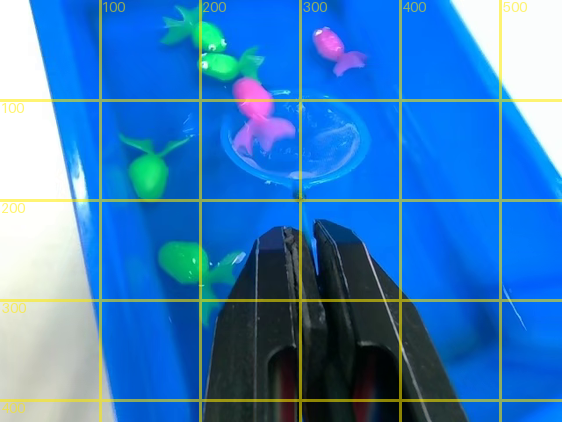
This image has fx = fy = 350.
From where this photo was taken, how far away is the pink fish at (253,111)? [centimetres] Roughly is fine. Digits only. 18
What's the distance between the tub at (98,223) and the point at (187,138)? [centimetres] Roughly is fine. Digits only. 9
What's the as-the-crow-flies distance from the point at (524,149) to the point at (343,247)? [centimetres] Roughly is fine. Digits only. 13
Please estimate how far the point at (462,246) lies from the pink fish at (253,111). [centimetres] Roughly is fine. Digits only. 14
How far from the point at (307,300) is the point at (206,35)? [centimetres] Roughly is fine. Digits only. 18
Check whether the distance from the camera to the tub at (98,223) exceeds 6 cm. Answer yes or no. Yes
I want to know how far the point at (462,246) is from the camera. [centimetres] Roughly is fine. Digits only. 19
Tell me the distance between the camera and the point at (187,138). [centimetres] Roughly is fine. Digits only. 18
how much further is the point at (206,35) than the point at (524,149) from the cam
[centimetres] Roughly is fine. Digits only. 5
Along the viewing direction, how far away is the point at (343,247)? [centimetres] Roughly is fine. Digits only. 7
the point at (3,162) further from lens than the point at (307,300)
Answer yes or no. Yes
